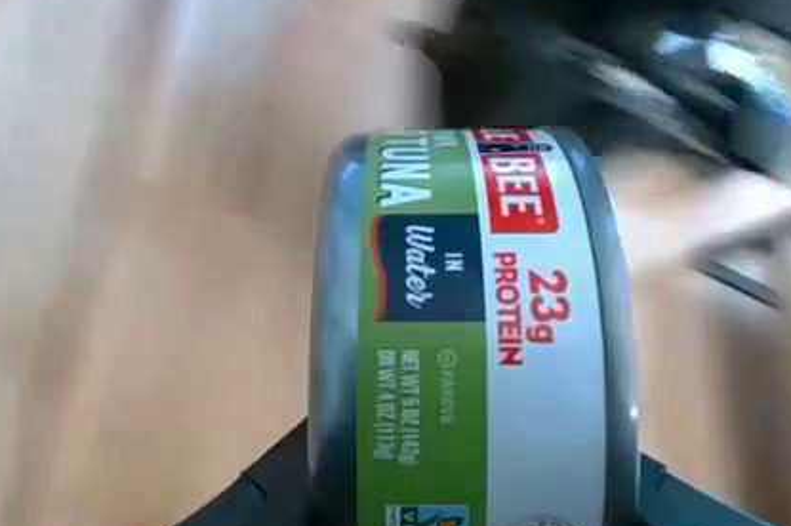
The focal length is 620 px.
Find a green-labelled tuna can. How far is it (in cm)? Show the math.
Pixel: (479, 357)
Endpoints: (311, 399), (633, 390)
Size in the image = √((633 - 311)² + (399 - 390)²) = 322 px
Real size ≈ 3.4 cm
Distance from the camera = focal length · real size / size in the image = 620 · 3.4 / 322 = 6.5 cm
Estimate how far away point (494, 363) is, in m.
0.06
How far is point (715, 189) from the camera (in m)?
0.38
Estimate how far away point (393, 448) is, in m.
0.06
